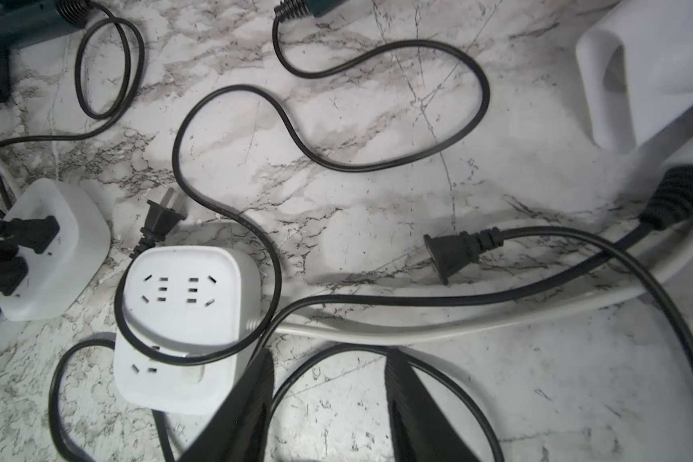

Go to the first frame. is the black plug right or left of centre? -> right
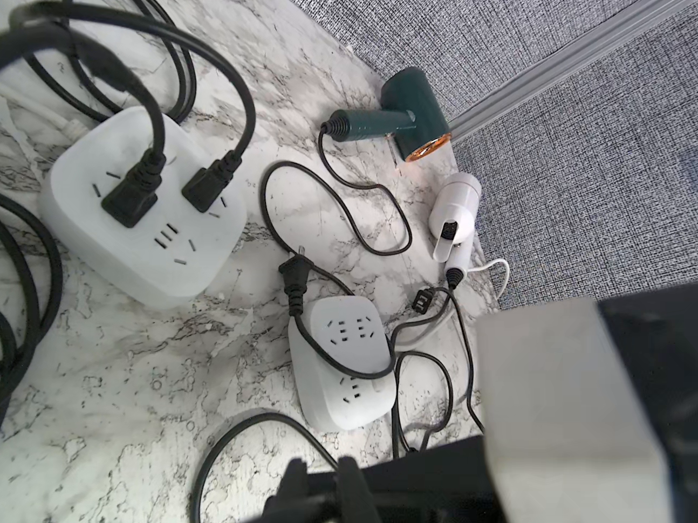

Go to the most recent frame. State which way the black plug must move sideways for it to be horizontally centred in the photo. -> right
